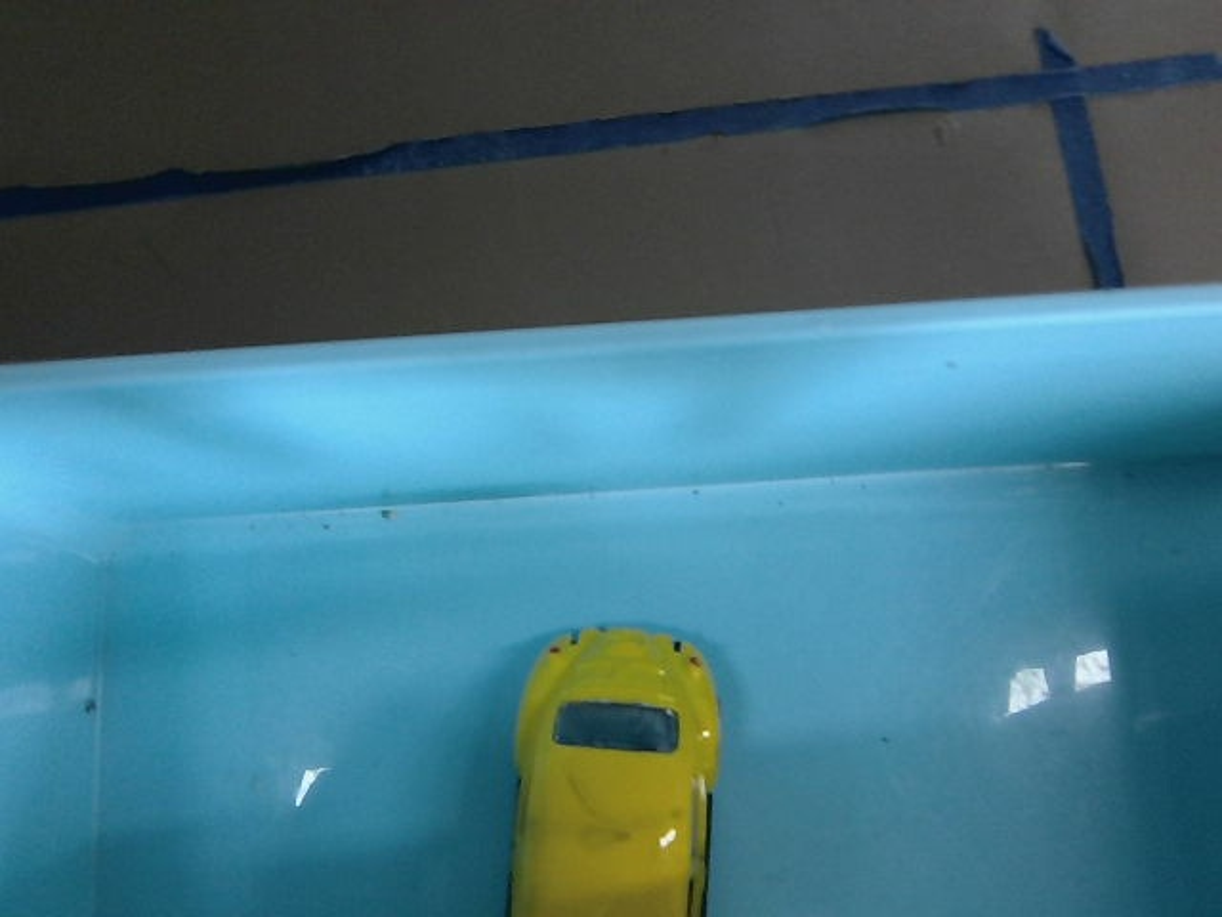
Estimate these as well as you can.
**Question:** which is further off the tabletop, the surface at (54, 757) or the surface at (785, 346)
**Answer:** surface at (785, 346)

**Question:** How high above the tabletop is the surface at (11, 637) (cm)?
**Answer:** 3.2

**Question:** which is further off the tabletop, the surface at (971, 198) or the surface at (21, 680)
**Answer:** surface at (21, 680)

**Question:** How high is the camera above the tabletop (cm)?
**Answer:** 23.3

